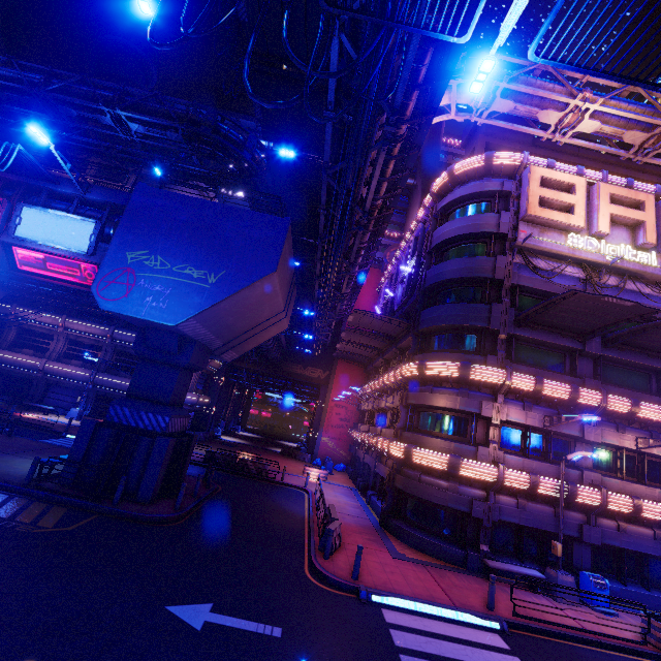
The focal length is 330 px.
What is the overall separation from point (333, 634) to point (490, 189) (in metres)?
22.9

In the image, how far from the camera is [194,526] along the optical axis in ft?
44.1

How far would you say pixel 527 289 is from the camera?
1920cm

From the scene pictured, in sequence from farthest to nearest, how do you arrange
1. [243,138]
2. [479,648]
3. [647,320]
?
[243,138], [647,320], [479,648]

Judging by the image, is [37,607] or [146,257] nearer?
[37,607]

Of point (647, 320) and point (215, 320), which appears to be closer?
point (215, 320)

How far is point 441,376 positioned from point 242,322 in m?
11.3

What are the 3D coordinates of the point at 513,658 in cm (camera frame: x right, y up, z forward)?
(520, -929, 937)

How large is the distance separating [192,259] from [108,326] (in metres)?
25.1

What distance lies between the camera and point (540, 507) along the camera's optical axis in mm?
15992

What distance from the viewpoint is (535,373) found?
696 inches

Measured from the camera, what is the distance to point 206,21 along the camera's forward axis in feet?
194

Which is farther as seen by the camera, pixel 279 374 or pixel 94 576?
pixel 279 374

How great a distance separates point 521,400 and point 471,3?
1663 cm

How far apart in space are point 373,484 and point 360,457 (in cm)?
591

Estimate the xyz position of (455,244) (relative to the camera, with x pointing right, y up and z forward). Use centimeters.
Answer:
(809, 556, 2131)

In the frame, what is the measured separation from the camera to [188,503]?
15359 millimetres

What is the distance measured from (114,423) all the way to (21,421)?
16.1 meters

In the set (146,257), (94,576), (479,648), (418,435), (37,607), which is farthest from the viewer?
(418,435)

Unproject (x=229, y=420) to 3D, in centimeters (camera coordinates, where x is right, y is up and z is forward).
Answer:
(-1640, -1471, 5381)

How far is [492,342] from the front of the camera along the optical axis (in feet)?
59.9

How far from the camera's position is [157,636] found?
7164 millimetres

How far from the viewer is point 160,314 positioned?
45.5 feet
